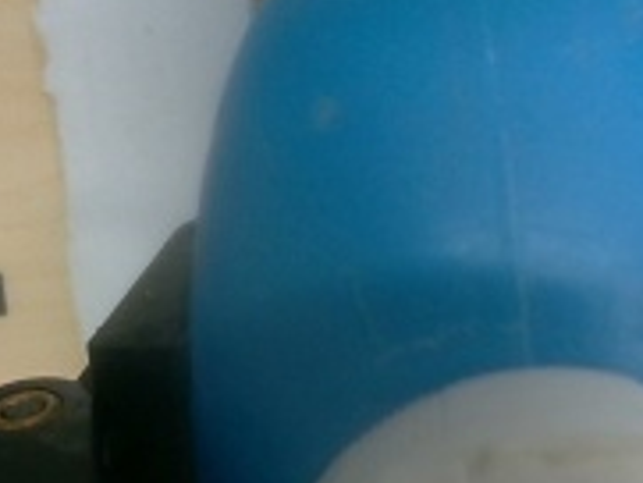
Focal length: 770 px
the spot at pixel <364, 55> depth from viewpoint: 7.5cm.
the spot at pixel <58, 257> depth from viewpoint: 37.3cm.
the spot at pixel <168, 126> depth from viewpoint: 33.9cm.
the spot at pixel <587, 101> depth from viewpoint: 6.9cm.
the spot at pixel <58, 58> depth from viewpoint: 34.1cm.
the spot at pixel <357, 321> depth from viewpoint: 6.7cm.
